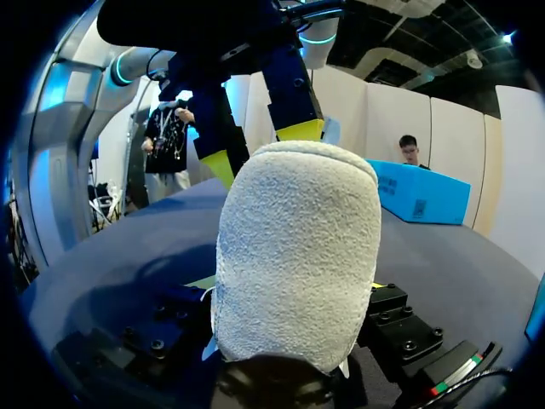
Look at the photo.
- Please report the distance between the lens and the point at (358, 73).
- 383.6 centimeters
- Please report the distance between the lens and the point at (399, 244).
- 26.5 centimeters
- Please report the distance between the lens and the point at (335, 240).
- 5.1 centimeters
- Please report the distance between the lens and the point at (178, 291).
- 6.7 centimeters
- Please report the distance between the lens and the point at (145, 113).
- 171.1 centimeters
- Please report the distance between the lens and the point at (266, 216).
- 5.5 centimeters
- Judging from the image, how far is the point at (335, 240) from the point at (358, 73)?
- 596.0 centimeters
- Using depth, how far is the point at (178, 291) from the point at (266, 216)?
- 5.8 centimeters
